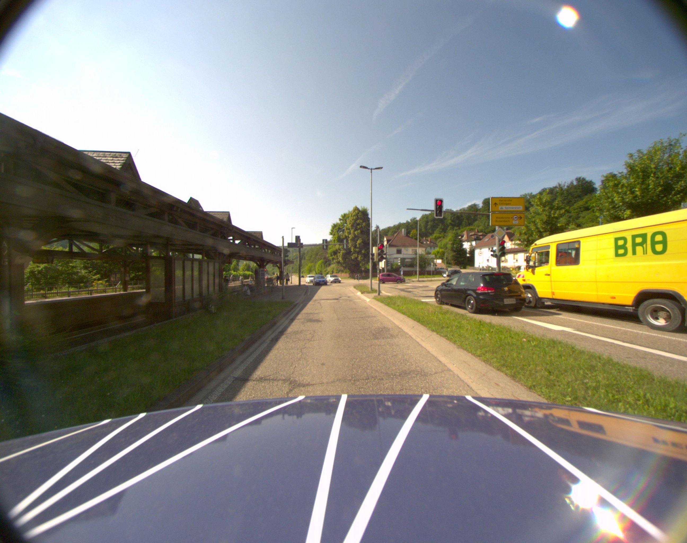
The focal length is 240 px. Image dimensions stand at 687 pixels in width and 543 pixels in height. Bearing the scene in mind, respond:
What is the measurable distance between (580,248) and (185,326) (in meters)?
12.1

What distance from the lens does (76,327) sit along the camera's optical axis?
11195 mm

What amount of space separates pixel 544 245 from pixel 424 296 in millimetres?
8016

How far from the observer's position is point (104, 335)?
7.97 meters

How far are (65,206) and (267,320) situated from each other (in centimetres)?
522

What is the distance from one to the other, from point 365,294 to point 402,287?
8.79 m

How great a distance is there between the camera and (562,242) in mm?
7974

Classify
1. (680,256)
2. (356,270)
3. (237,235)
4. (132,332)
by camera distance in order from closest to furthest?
(680,256) < (132,332) < (237,235) < (356,270)

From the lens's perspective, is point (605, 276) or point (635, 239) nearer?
point (635, 239)

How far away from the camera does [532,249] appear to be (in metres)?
9.04

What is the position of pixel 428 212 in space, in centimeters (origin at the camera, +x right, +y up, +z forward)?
(578, 422, 1662)

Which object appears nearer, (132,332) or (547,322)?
(547,322)

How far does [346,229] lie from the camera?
57823 mm

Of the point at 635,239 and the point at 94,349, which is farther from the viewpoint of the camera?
the point at 94,349

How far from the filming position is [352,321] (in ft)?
27.3

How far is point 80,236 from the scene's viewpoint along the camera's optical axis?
6.86 metres

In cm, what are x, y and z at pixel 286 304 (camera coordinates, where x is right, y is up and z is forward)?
(-289, -151, 1191)

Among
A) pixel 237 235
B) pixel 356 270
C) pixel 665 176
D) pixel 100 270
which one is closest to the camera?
pixel 665 176

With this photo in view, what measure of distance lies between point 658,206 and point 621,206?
136cm

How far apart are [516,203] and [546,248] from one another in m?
9.55

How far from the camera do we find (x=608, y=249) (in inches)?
260

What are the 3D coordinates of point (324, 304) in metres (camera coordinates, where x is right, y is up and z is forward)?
(-1.10, -1.65, 13.04)

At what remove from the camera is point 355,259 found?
5449cm
